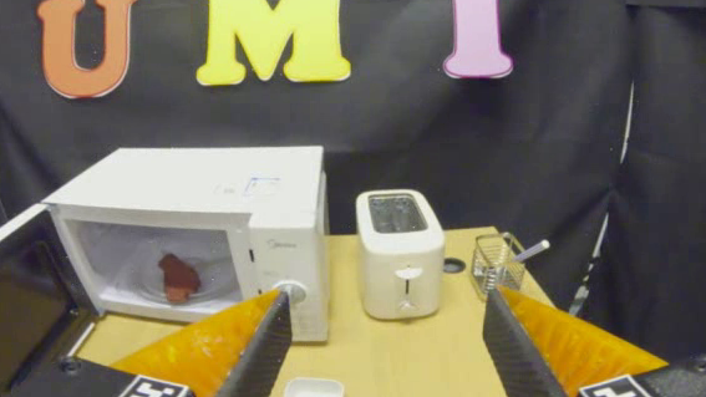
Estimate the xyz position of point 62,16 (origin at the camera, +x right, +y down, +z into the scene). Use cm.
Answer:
(-76.7, -48.4, 71.1)

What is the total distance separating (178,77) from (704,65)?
119.1 centimetres

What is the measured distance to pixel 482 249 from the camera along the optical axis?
0.66m

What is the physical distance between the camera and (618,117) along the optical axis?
2.762ft

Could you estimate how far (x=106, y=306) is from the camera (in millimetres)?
546

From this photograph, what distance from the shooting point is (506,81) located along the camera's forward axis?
0.84 metres

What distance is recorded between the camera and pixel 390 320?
0.61m

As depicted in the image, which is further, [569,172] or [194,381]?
[569,172]

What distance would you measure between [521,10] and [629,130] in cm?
45.6

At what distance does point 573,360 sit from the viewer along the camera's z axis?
89 millimetres

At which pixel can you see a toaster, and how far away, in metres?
(400, 271), 0.561 metres

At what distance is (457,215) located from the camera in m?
0.98

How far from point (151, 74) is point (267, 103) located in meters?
0.30

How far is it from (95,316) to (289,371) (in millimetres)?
336

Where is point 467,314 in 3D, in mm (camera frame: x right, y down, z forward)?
(183, 221, 612)

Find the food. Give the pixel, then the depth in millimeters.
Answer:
[178,278], 614 millimeters

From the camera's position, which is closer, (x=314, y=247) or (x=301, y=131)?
(x=314, y=247)

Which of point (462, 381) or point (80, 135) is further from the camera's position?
point (80, 135)

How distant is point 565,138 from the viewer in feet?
2.92

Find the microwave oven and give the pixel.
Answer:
(221, 233)
